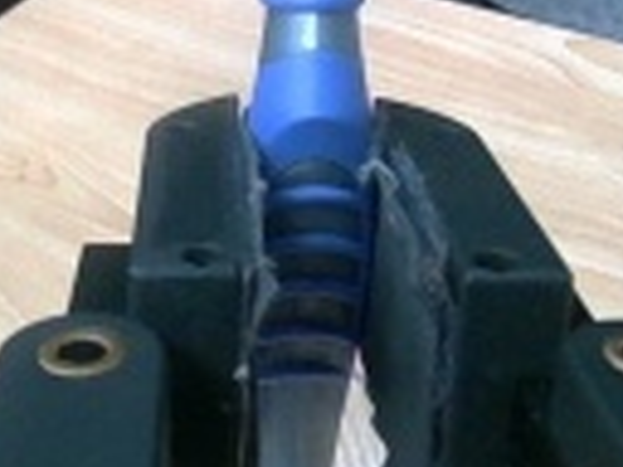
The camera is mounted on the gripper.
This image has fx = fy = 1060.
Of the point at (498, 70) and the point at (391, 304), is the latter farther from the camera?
no
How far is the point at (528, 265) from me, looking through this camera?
7.9 centimetres
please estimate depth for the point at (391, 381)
9.3 centimetres
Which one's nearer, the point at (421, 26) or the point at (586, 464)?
the point at (586, 464)
